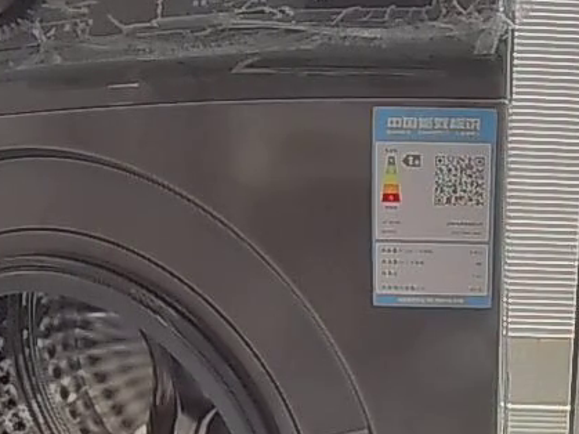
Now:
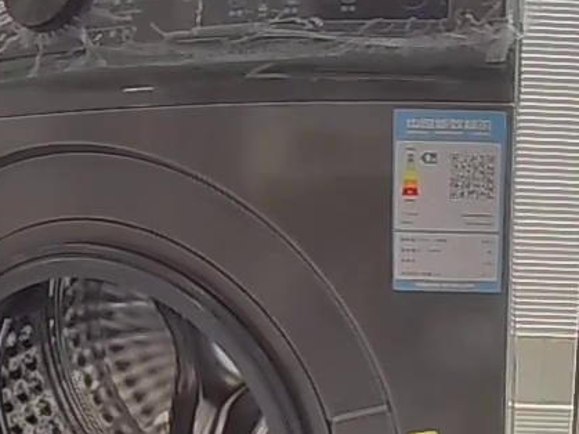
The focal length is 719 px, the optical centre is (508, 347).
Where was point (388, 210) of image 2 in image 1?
[368, 218]
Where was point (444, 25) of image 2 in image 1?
[427, 13]
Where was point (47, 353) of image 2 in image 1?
[21, 365]
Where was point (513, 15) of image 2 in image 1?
[504, 6]
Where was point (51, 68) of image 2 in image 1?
[4, 66]
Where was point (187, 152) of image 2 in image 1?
[152, 156]
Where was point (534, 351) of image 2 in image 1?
[527, 353]
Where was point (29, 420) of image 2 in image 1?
out of view
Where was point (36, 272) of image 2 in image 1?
out of view
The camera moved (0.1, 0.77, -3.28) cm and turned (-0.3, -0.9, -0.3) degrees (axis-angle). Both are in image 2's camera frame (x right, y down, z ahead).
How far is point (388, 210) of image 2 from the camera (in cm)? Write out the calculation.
Same point in image 1: (368, 218)
Lens distortion: small
Corrected for the turn = (368, 218) rotated by (0.3, 0.9, 0.3) degrees = (380, 214)
Shift in x = 380 - 388 = -8 px, too small to triangulate
Estimated depth ≈ 42.7 cm
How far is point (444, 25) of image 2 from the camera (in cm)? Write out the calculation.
Same point in image 1: (427, 13)
Lens distortion: too large to triangulate
Estimated depth ≈ 38.9 cm
